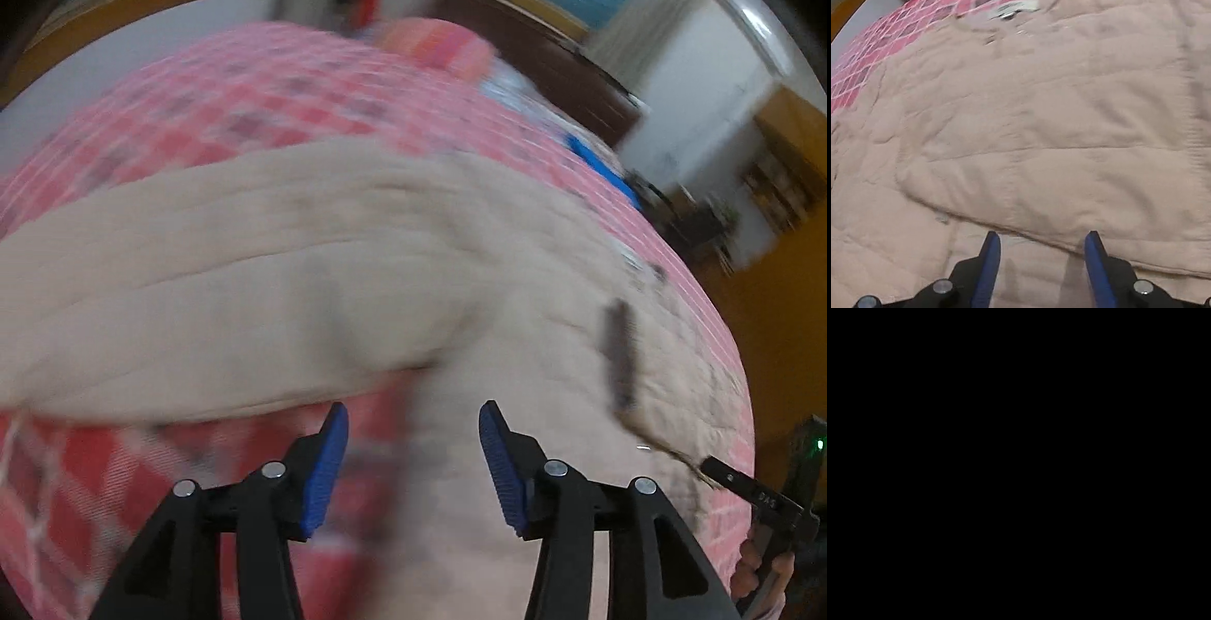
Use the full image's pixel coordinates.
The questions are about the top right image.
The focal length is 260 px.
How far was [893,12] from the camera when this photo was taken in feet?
2.024

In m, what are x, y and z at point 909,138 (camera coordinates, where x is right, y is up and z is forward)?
(-0.102, 0.015, 0.221)

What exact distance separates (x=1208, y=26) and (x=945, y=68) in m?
0.267

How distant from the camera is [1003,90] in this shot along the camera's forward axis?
18.8cm

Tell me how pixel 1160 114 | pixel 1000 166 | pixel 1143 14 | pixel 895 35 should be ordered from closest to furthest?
1. pixel 1160 114
2. pixel 1000 166
3. pixel 1143 14
4. pixel 895 35

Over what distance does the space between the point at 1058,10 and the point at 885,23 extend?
23.14 inches

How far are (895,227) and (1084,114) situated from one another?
184 millimetres

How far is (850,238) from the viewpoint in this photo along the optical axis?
0.228 meters

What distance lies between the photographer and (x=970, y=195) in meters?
0.165

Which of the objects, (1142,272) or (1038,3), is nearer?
(1142,272)

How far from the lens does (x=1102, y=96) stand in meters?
0.151

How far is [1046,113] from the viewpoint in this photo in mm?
161

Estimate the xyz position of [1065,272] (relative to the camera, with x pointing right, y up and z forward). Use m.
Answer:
(0.025, -0.067, 0.134)

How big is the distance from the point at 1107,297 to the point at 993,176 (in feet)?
0.339

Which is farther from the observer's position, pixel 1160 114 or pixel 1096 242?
pixel 1160 114

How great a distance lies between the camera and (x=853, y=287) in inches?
7.83

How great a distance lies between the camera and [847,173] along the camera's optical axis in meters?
0.275

